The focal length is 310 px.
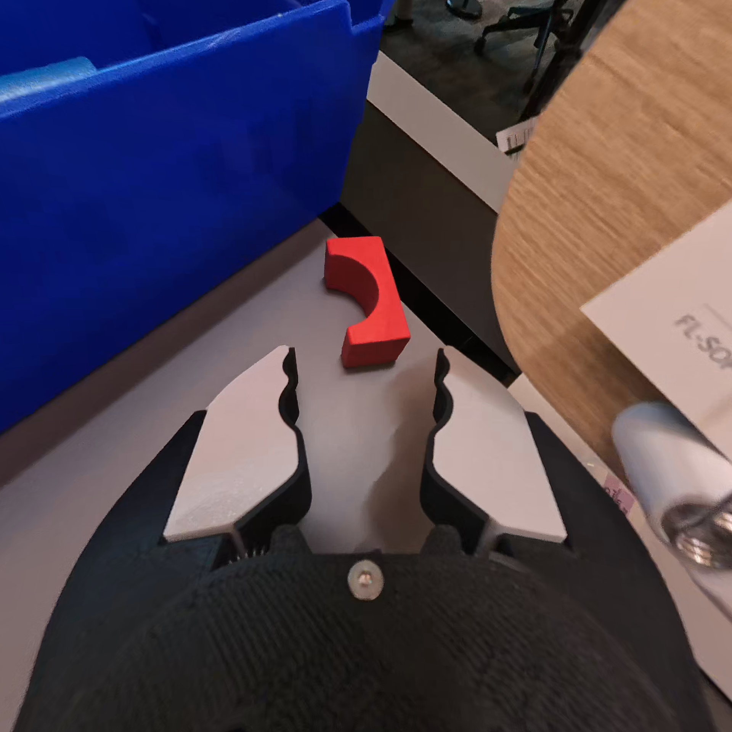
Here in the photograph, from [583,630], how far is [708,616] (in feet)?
0.610

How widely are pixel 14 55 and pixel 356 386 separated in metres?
0.280

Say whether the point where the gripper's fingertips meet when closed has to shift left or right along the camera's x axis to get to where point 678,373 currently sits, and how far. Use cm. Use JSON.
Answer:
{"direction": "right", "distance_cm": 5.6}

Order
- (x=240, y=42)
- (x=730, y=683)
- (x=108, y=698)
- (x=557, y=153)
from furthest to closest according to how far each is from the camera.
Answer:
(x=730, y=683) > (x=240, y=42) > (x=557, y=153) > (x=108, y=698)

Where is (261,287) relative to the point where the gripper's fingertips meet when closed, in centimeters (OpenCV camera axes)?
(-6.0, -3.7, 3.0)

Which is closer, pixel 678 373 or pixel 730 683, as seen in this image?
pixel 678 373

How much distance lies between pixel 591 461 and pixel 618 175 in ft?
0.508

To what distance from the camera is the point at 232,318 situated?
165 millimetres

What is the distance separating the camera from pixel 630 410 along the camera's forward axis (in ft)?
0.225

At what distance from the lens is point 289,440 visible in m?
0.081

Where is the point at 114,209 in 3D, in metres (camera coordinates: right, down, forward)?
(-0.077, -0.048, 0.094)

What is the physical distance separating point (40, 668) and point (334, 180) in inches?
8.20

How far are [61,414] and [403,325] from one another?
0.157m

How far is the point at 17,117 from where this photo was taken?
64mm

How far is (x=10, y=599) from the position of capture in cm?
11.1

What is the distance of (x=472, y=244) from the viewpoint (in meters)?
0.216

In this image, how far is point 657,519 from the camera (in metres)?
0.056

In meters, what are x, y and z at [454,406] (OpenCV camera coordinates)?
(0.027, 0.012, 0.092)

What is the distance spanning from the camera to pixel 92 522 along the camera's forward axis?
4.84 inches

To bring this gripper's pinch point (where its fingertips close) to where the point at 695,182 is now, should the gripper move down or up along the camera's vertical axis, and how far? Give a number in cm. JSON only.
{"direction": "up", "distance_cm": 2.4}

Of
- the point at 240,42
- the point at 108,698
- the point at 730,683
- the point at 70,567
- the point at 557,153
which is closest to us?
the point at 108,698

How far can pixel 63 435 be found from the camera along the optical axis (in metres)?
0.132

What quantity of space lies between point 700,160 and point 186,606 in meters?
0.109

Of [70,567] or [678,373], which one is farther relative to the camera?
[70,567]

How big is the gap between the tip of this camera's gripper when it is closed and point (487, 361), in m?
0.085

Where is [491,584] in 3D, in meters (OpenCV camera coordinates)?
(0.020, 0.035, 0.049)

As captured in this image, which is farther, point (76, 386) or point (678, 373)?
point (76, 386)
